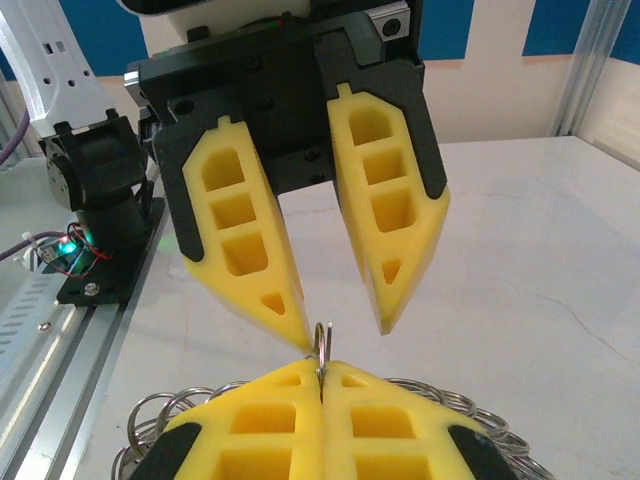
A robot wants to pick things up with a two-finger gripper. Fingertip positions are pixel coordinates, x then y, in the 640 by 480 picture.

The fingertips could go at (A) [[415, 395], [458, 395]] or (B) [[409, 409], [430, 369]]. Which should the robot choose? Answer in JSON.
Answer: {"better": "B", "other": "slips"}

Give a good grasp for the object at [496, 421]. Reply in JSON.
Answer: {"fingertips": [[402, 379], [516, 434]]}

